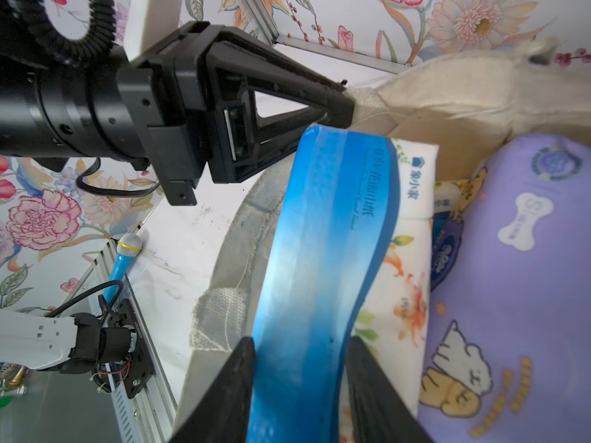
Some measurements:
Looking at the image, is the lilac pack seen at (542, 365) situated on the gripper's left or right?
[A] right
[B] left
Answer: [A] right
